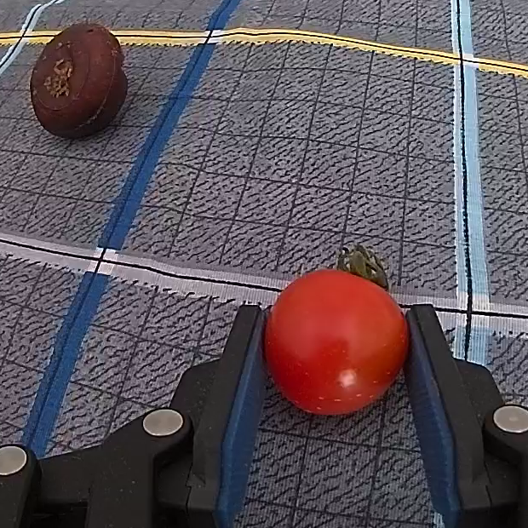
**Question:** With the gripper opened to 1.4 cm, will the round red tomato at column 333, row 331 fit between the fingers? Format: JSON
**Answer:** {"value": false}

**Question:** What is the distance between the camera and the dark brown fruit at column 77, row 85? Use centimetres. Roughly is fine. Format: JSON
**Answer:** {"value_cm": 16}

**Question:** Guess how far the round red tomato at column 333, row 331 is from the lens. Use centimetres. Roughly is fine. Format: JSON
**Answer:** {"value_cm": 10}

